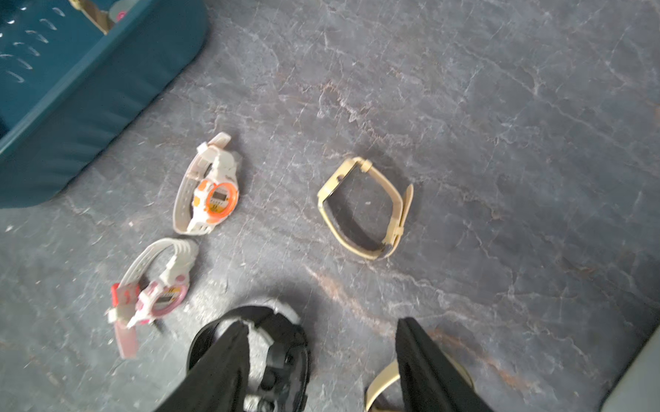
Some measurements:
- estimated depth of the spot at column 247, row 52: 20.0 centimeters.
- estimated depth of the spot at column 459, row 224: 19.0 centimeters.
- estimated depth of the spot at column 47, row 216: 19.8 centimeters.
- estimated depth of the spot at column 241, row 295: 19.1 centimeters.
